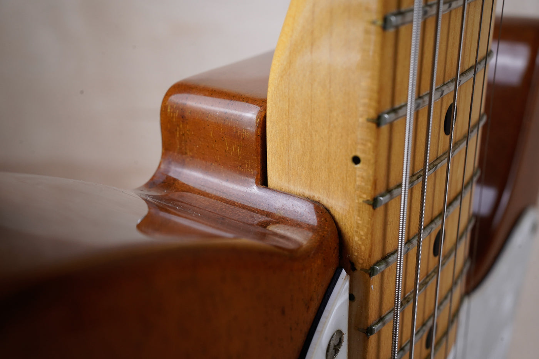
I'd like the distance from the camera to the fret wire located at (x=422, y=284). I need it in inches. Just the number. 7.4
